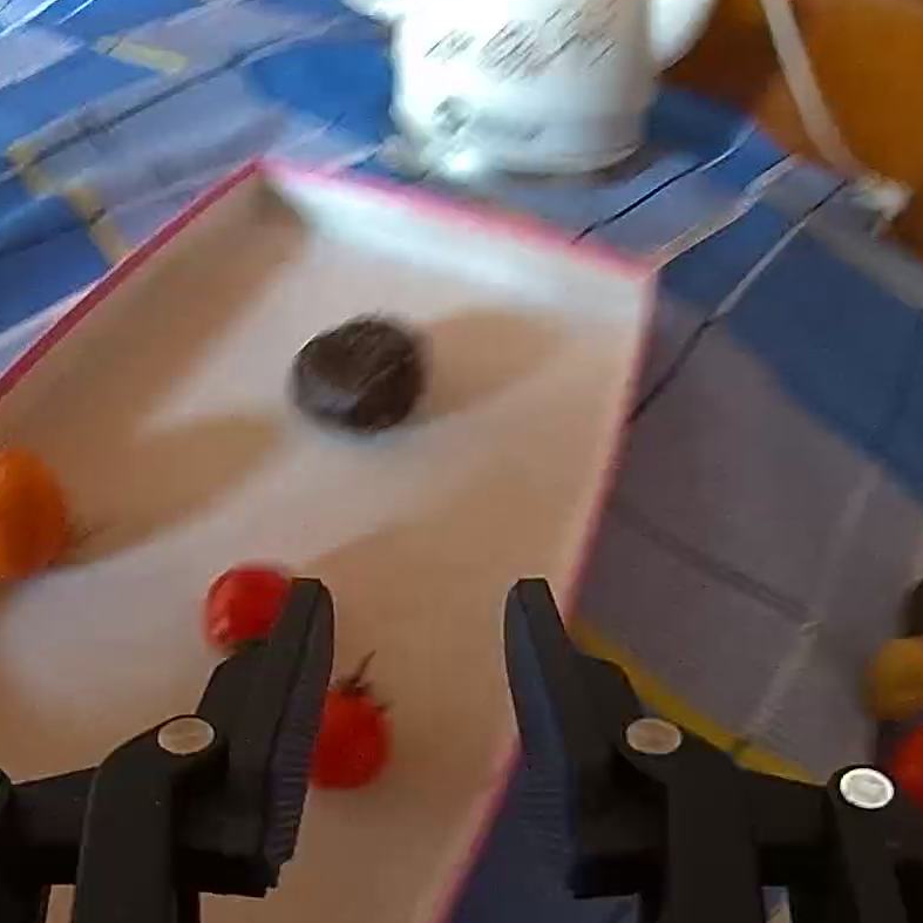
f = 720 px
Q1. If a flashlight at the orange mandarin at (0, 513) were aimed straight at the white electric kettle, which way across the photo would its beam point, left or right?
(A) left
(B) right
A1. (B)

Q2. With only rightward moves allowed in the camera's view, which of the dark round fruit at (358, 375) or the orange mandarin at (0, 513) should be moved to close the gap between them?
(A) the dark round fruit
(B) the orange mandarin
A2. (B)

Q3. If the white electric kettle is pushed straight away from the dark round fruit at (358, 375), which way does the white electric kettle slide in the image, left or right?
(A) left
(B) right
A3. (B)

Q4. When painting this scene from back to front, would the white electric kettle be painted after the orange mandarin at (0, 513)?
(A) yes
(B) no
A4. (B)

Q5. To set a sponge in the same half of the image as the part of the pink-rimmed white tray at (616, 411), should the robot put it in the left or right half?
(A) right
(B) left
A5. (A)

